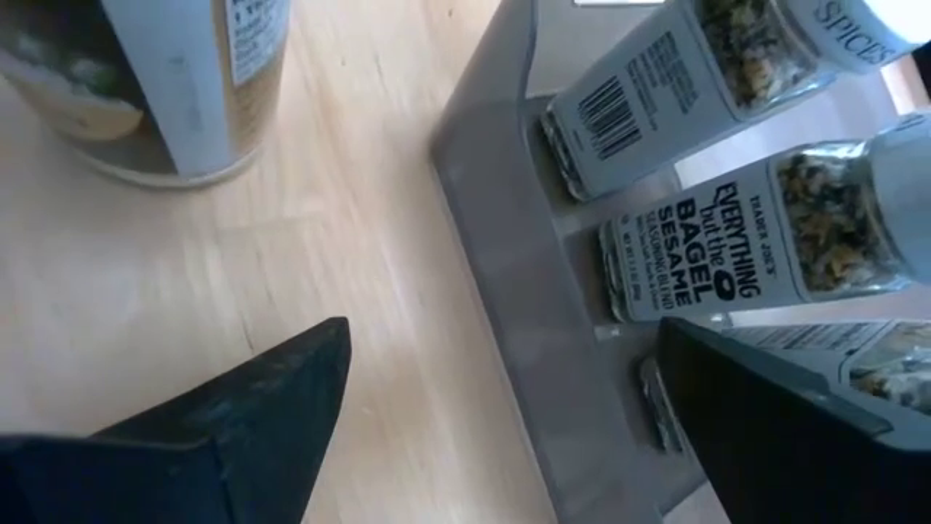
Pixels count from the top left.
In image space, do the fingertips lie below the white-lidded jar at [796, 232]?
Yes.
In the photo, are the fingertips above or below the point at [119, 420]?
The fingertips appear above the point at [119, 420] in the photo.
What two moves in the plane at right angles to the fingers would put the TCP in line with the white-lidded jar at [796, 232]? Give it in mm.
Aiming the tool tip at the white-lidded jar at [796, 232] without moving forward requires 77 mm to the right and 20 mm up.
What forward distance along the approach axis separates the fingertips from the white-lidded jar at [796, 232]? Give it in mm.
To be level with the white-lidded jar at [796, 232], the gripper must still advance 23 mm.
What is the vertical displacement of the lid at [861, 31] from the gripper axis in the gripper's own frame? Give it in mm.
Looking through the wrist camera, the vertical separation between the gripper's forward line and the lid at [861, 31] is 67 mm up.
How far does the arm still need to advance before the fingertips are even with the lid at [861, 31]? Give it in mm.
To be level with the lid at [861, 31], the gripper must still advance 19 mm.
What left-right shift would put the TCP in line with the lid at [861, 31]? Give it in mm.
Taken left-right from the claw, the lid at [861, 31] is located 77 mm to the right.
